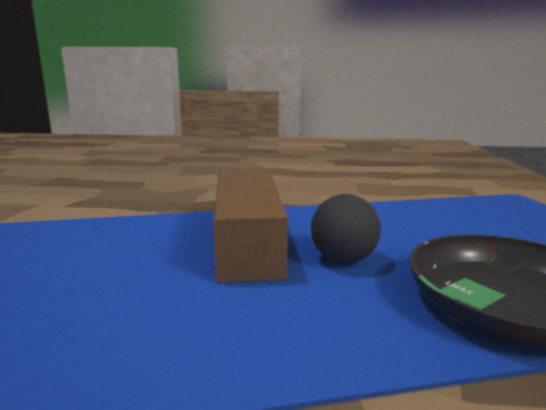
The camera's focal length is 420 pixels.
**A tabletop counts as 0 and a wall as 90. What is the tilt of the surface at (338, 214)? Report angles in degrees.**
49

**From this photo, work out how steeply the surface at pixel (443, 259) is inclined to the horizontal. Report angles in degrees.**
48

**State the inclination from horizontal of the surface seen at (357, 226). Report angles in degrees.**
66

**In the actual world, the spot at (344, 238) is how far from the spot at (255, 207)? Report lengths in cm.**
5

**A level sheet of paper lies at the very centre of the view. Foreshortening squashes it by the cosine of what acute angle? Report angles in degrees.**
72

